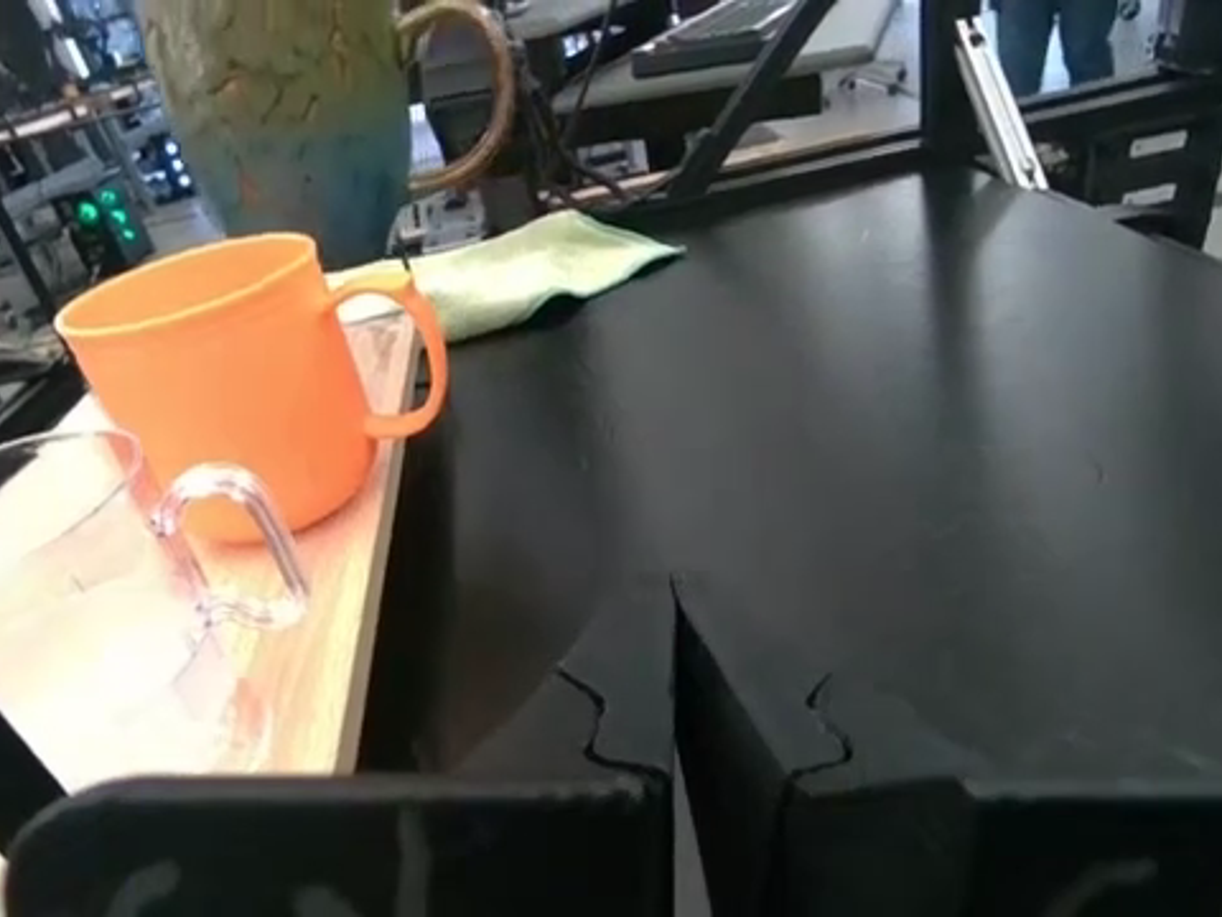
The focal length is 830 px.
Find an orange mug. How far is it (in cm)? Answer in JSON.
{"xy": [207, 334], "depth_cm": 24.3}
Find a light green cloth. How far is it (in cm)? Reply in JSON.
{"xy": [568, 255], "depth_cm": 57.8}
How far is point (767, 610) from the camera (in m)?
0.278
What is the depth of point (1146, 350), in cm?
36.0
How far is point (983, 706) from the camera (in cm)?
23.0
